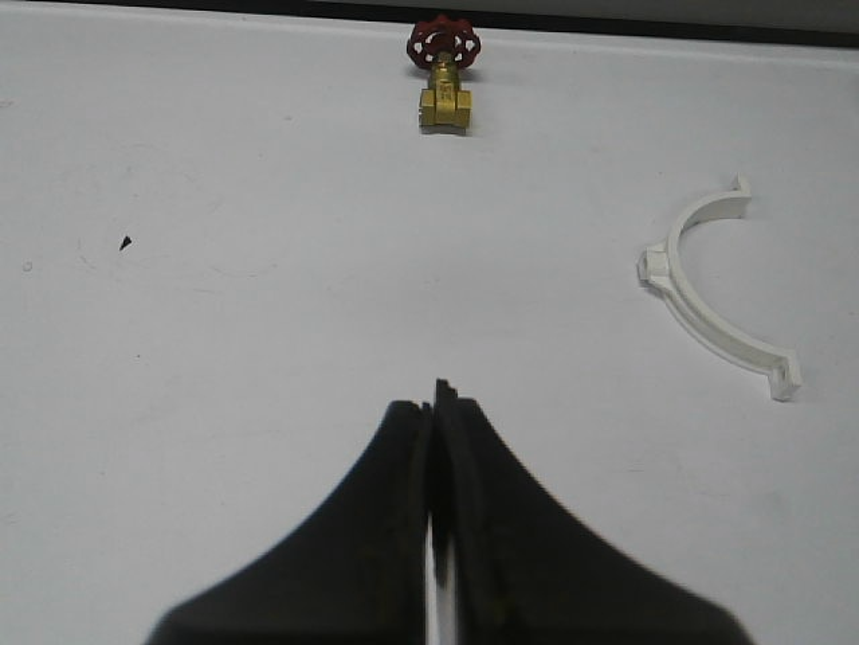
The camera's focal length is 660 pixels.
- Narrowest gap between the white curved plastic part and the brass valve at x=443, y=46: 14.6cm
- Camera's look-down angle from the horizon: 58°
